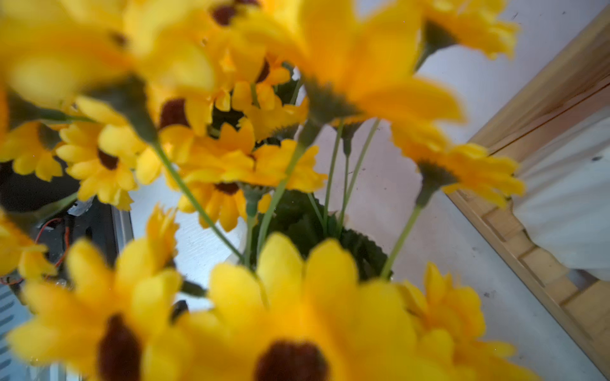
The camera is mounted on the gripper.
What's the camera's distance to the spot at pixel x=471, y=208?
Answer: 16.4 cm
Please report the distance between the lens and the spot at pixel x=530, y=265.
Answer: 14.3 cm
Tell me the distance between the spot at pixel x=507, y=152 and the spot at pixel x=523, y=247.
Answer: 7.3 cm
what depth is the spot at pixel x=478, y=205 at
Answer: 16.3 cm
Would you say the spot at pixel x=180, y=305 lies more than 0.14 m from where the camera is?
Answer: nope
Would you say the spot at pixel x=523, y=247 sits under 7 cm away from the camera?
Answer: nope
